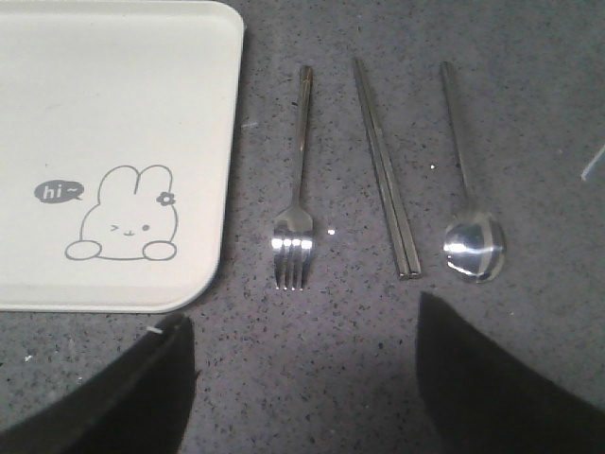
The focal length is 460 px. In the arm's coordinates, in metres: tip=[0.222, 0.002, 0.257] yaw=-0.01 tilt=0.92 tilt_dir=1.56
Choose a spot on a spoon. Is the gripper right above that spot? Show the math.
Spoon: pixel (474, 243)
Going straight down, the gripper lands at: (313, 429)
Gap right in the picture ≈ 0.104 m
Gap up in the picture ≈ 0.104 m
Picture right, in the arm's axes = (cos(yaw), sin(yaw)) = (cos(-0.01), sin(-0.01)) = (1.000, -0.010)
Picture up, in the arm's axes = (-sin(yaw), cos(yaw)) = (0.010, 1.000)
Move = gap right × picture right + gap up × picture up = 0.104 × (1.000, -0.010) + 0.104 × (0.010, 1.000) = (0.105, 0.103) m
Goal = tip + move = (0.222, 0.002) + (0.105, 0.103) = (0.327, 0.105) m
Distance to move = √(0.105² + 0.103²) = 0.147 m
Lined up (within 0.02 m)? 0.147 ≥ 0.02, so no
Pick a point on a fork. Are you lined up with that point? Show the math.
Fork: pixel (293, 224)
Going straight down, the gripper lands at: (313, 429)
Gap right in the picture ≈ -0.009 m
Gap up in the picture ≈ 0.119 m
Picture right, in the arm's axes = (cos(yaw), sin(yaw)) = (cos(-0.01), sin(-0.01)) = (1.000, -0.010)
Picture up, in the arm's axes = (-sin(yaw), cos(yaw)) = (0.010, 1.000)
Move = gap right × picture right + gap up × picture up = -0.009 × (1.000, -0.010) + 0.119 × (0.010, 1.000) = (-0.008, 0.119) m
Goal = tip + move = (0.222, 0.002) + (-0.008, 0.119) = (0.214, 0.121) m
Distance to move = √((-0.008)² + 0.119²) = 0.119 m
Lined up (within 0.02 m)? 0.119 ≥ 0.02, so no
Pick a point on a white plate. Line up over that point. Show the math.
White plate: pixel (118, 90)
Going straight down, the gripper lands at: (313, 429)
Gap right in the picture ≈ -0.139 m
Gap up in the picture ≈ 0.237 m
Picture right, in the arm's axes = (cos(yaw), sin(yaw)) = (cos(-0.01), sin(-0.01)) = (1.000, -0.010)
Picture up, in the arm's axes = (-sin(yaw), cos(yaw)) = (0.010, 1.000)
Move = gap right × picture right + gap up × picture up = -0.139 × (1.000, -0.010) + 0.237 × (0.010, 1.000) = (-0.137, 0.238) m
Goal = tip + move = (0.222, 0.002) + (-0.137, 0.238) = (0.085, 0.240) m
Distance to move = √((-0.137)² + 0.238²) = 0.275 m
Lined up before moving (within 0.02 m)? 0.275 ≥ 0.02, so no
